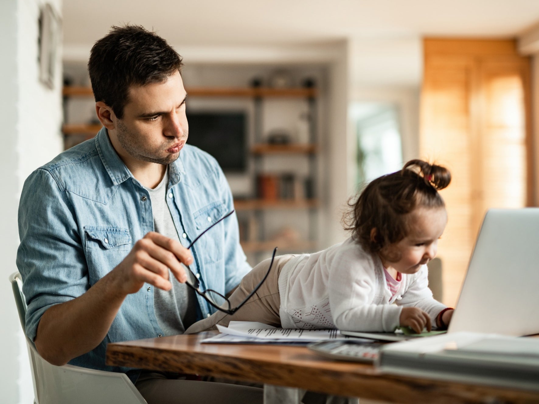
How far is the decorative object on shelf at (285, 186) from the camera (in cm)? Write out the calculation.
Edge pixels: (286, 172), (286, 199)
Real size ≈ 32.8 cm
Size in the image = 199 − 172 = 27 px
Focal length ≈ 510 px
Depth = focal length × real size ÷ size in the image = 510 × 32.8 ÷ 27 = 619.6 cm
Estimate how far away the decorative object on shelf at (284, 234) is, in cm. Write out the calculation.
Edge pixels: (274, 235), (300, 239)
Real size ≈ 33.3 cm
Size in the image = √((300 − 274)² + (239 − 235)²) = 26 px
Depth = focal length × real size ÷ size in the image = 510 × 33.3 ÷ 26 = 653.2 cm
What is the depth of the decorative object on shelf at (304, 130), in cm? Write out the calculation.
Edge pixels: (302, 112), (304, 144)
Real size ≈ 40.3 cm
Size in the image = √((304 − 302)² + (144 − 112)²) = 32 px
Depth = focal length × real size ÷ size in the image = 510 × 40.3 ÷ 32 = 642.3 cm
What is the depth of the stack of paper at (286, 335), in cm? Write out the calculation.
Edge pixels: (206, 339), (371, 341)
Real size ≈ 27.2 cm
Size in the image = √((371 − 206)² + (341 − 339)²) = 165 px
Depth = focal length × real size ÷ size in the image = 510 × 27.2 ÷ 165 = 84.1 cm
